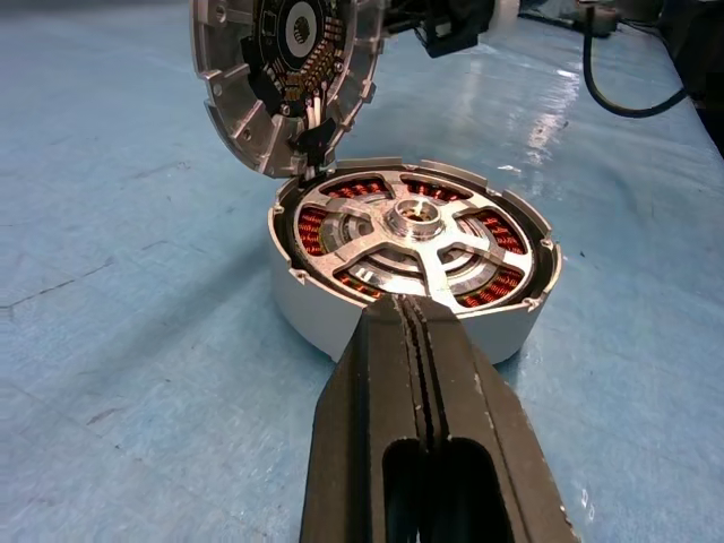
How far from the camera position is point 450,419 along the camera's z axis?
0.202 ft

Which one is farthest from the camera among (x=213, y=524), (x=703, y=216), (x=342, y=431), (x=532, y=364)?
(x=703, y=216)

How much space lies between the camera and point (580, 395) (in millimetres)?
140

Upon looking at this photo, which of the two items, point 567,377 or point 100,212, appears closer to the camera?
point 567,377

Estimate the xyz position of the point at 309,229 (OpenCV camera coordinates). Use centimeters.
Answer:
(-1.7, -1.5, 14.4)

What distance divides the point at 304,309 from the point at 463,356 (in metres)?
0.065

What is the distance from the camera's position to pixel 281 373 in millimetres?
134

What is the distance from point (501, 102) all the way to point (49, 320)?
36.2 centimetres

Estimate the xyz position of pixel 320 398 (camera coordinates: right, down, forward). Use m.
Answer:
(-0.006, 0.019, 0.068)

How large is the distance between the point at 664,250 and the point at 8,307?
0.899 feet

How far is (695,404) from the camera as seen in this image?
0.143 m

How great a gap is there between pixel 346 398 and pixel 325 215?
0.310 ft

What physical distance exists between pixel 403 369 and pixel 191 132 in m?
0.236

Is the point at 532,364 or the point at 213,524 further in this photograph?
the point at 532,364

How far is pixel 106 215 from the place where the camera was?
0.605 ft

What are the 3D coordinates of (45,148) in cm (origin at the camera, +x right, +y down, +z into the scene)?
(-16.1, -6.4, 22.4)

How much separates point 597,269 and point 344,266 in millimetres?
127

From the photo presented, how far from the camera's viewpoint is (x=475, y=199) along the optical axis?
0.170 meters

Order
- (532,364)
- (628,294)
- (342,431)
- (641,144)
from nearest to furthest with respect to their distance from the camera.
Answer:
(342,431)
(532,364)
(628,294)
(641,144)

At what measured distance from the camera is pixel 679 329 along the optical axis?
6.74 inches

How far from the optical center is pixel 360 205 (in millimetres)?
158

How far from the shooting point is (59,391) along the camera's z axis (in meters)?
0.119

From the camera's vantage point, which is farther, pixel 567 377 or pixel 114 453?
pixel 567 377
